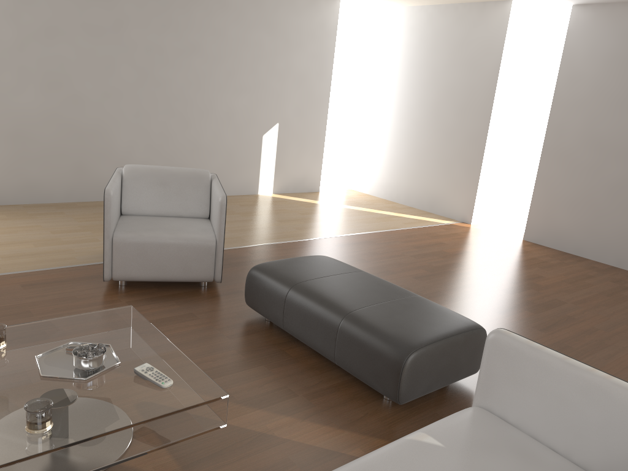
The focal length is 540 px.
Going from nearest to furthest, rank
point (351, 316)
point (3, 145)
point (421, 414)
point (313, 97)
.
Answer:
1. point (421, 414)
2. point (351, 316)
3. point (3, 145)
4. point (313, 97)

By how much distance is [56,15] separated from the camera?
512 centimetres

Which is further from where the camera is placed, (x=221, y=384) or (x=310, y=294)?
(x=310, y=294)

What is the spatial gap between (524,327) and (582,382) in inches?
83.3

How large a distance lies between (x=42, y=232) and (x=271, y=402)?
3.05m

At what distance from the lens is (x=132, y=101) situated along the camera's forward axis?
578cm

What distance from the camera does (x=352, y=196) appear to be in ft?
25.4

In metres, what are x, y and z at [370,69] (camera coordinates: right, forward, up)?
(0.81, 7.81, 2.38)

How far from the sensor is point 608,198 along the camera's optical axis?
215 inches

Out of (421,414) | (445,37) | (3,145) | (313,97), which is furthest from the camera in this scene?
(313,97)

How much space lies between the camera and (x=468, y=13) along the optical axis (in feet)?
21.4

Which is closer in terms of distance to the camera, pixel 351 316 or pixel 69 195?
pixel 351 316

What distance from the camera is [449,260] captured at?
5.05 m

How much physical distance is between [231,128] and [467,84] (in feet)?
9.55

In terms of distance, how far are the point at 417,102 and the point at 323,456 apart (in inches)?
231

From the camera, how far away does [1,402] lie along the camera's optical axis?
175 cm

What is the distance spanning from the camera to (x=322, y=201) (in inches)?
281

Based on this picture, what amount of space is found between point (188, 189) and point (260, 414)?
215 cm

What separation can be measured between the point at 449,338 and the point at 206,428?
1.22 m

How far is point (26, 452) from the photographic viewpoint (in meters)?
1.54

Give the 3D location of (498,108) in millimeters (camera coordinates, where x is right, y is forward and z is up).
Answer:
(2192, 6447, 1501)

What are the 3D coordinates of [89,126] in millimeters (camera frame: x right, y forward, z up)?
(-2298, 5576, 1116)

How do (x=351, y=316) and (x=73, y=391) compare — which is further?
(x=351, y=316)
